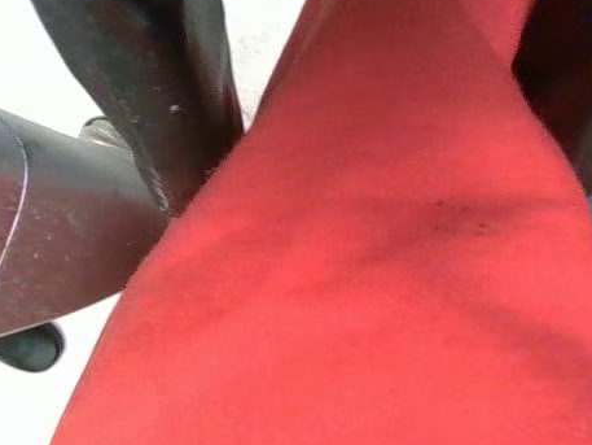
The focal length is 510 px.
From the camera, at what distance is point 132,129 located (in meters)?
0.065

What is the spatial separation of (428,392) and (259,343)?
0.059ft

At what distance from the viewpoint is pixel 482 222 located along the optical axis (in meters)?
0.053

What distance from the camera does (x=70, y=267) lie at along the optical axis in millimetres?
174

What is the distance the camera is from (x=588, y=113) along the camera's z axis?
6.1cm

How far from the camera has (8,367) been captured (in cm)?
61.0

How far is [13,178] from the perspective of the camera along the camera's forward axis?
5.88 inches

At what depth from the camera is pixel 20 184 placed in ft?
0.497

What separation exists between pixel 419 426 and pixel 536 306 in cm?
1.7

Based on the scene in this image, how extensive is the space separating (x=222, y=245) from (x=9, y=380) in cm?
66.7

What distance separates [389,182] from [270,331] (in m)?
0.020

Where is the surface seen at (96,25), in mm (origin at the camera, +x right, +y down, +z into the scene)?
(-21, -20, 53)

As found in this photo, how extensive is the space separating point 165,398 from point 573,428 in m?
0.042

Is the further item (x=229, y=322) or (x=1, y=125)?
(x=1, y=125)

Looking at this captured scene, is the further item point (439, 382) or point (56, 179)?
point (56, 179)

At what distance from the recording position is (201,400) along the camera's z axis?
5.5cm

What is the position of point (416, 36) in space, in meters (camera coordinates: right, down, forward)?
(0.014, -0.022, 0.060)

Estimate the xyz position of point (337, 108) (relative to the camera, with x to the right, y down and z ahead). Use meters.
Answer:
(0.005, -0.013, 0.059)

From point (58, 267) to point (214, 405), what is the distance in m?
0.134

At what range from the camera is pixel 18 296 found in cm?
15.9

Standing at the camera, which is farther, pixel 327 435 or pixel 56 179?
pixel 56 179
